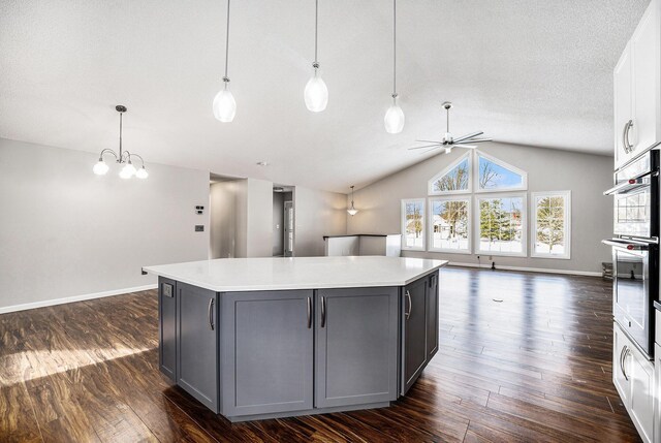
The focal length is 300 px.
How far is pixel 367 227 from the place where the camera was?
10492 millimetres

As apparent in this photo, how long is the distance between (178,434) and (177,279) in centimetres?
90

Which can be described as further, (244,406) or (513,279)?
(513,279)

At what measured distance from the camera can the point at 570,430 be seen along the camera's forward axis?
1.78 metres

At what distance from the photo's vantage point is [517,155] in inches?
307

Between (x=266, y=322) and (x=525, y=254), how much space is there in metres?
7.91

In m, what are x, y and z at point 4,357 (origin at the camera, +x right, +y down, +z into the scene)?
(-2.97, 1.24, 2.75)

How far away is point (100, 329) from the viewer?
11.4 ft

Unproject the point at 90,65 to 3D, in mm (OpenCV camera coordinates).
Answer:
(-2471, -1605, 3102)

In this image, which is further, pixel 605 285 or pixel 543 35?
pixel 605 285

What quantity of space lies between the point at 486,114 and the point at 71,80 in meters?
6.21

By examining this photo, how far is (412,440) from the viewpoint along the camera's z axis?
170 cm

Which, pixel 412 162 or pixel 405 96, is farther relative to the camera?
pixel 412 162

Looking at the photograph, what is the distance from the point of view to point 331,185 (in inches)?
372

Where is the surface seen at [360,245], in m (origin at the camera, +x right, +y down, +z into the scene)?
(0.88, 0.68, 8.66)

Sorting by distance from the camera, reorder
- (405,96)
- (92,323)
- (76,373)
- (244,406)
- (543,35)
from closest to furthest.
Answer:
1. (244,406)
2. (76,373)
3. (543,35)
4. (92,323)
5. (405,96)

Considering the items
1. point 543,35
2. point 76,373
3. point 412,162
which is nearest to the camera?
point 76,373

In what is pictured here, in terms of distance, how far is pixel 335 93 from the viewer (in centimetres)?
449

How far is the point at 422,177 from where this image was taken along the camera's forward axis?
9.23m

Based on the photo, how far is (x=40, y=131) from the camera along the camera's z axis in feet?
13.6

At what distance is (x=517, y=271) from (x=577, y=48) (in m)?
5.92

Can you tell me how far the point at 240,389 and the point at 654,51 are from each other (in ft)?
9.32

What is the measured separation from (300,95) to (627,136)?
12.0ft
